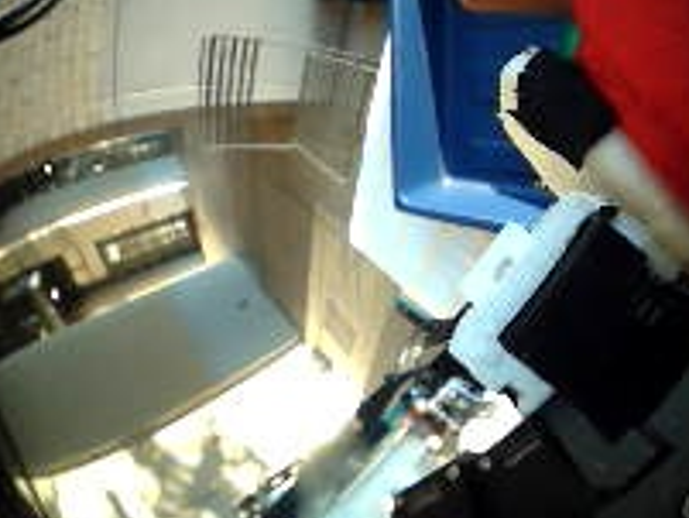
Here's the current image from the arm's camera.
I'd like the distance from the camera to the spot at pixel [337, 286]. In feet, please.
Around 7.6 feet.
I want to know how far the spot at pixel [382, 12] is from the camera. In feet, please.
Around 3.2 feet.
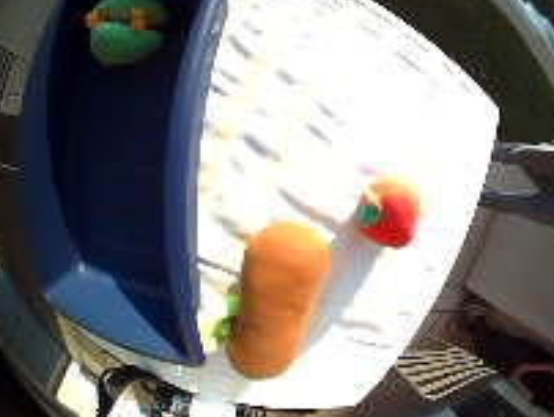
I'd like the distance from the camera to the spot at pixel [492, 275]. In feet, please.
Around 3.4 feet.
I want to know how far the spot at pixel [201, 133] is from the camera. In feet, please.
Around 0.7 feet.
